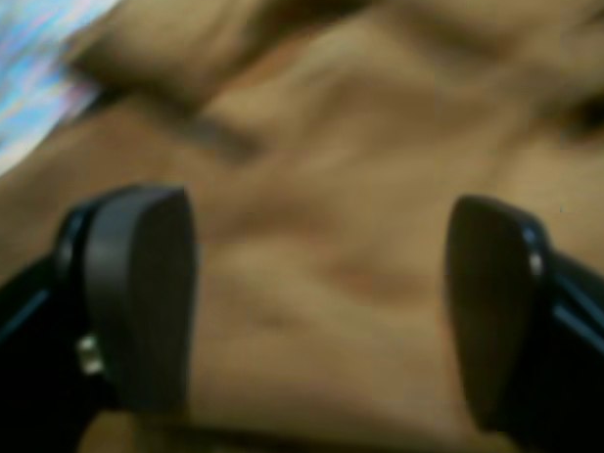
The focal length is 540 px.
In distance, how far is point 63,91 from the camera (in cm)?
24.2

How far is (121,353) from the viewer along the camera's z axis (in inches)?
3.32

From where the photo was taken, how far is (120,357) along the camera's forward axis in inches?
3.34

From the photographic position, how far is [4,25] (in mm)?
264

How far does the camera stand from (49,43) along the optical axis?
10.04 inches

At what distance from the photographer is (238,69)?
21.0 cm
